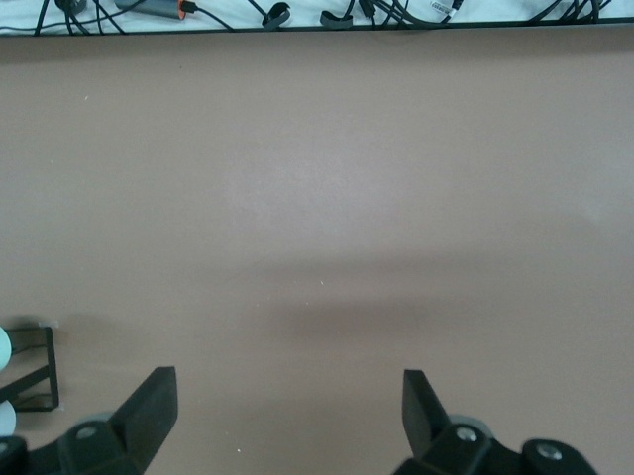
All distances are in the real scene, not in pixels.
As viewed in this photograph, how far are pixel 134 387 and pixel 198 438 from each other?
0.427 ft

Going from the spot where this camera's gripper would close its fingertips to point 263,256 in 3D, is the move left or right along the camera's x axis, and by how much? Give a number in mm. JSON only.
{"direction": "left", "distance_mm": 75}

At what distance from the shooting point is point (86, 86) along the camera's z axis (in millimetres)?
570

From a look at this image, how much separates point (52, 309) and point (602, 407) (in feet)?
2.841

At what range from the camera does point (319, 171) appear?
0.572m

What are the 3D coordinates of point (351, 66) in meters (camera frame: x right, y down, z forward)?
(0.046, -0.253, 0.561)

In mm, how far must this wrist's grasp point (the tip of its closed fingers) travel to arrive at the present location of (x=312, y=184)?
433

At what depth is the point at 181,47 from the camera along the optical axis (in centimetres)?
56.4

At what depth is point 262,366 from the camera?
1.945 ft

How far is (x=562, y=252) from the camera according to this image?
57.2 cm

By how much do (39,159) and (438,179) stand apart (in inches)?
23.83

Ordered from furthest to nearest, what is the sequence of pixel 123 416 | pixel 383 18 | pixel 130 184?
pixel 130 184, pixel 383 18, pixel 123 416

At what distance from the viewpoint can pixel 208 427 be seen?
1.970 ft

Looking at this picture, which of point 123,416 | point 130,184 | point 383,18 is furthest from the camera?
point 130,184

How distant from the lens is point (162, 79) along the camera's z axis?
0.567m

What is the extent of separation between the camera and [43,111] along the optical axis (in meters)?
0.574

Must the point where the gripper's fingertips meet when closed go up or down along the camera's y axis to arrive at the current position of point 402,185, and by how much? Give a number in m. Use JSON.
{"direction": "up", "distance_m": 0.139}

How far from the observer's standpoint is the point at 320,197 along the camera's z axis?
1.884ft

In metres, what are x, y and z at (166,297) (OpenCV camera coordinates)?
(-0.235, 0.090, 0.589)

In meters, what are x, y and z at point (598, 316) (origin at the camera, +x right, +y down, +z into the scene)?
(0.424, 0.117, 0.576)

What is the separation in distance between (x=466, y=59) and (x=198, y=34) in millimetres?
395

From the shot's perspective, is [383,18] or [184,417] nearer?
[383,18]

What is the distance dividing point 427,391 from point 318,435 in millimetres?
537

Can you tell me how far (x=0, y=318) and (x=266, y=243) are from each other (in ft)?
1.435

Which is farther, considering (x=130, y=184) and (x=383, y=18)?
(x=130, y=184)

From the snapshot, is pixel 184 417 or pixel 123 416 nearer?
pixel 123 416

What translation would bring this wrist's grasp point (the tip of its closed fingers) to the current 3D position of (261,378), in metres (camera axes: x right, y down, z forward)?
(-0.080, 0.157, 0.430)
